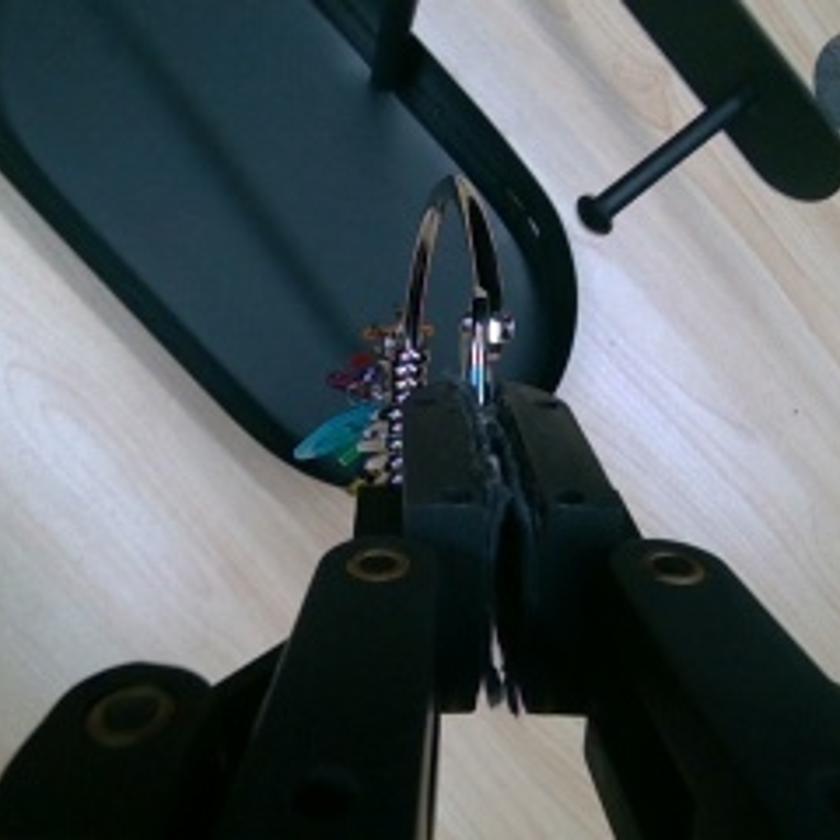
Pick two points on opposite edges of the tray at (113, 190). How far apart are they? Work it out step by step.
Real size ≈ 14.3 cm
Opposite edges: (123, 303), (368, 73)
Size in pixels = √((368 - 123)² + (303 - 73)²) = 336 px
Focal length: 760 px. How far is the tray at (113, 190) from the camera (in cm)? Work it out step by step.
Depth = focal length · real size / size in pixels = 760 · 14.3 / 336 = 32.3 cm
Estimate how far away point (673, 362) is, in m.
0.35
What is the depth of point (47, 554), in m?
0.32
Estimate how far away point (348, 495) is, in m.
0.33
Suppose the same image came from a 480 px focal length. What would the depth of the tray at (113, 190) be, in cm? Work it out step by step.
Depth = focal length · real size / size in pixels = 480 · 14.3 / 336 = 20.4 cm
